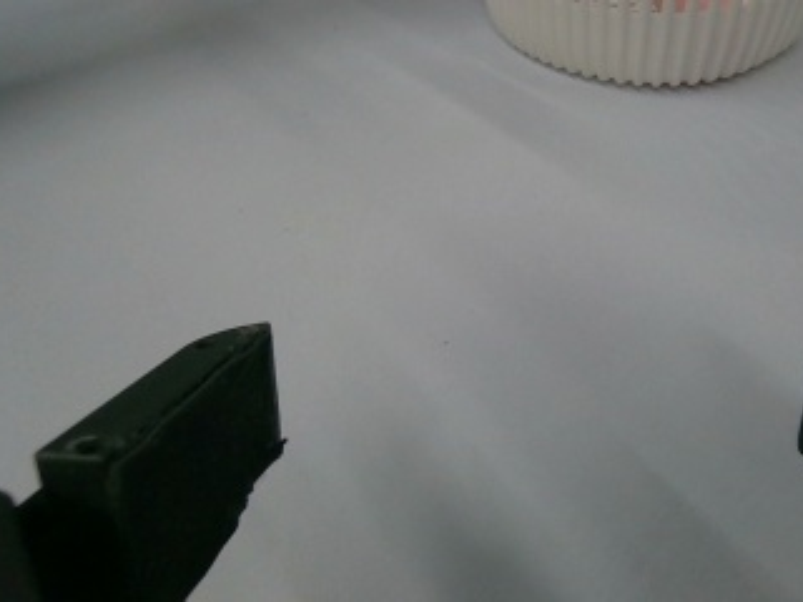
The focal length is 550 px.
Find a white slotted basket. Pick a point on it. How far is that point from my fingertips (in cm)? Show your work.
Where the fingertips would meet: pixel (526, 332), depth ≈ 11.2 cm
White slotted basket: pixel (641, 43), depth ≈ 20.3 cm
Ahead = object depth - fingertip depth = 20.3 - 11.2 = 9.1 cm
Right of the fingertips ≈ 5.0 cm
Down from the fingertips ≈ -10.3 cm
Total distance = sqrt(ahead^2 + right^2 + down^2) = sqrt(9.1^2 + 5.0^2 + (-10.3)^2) = 14.6 cm
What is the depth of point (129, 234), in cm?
20.3
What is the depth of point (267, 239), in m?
0.19
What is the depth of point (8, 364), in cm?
16.9
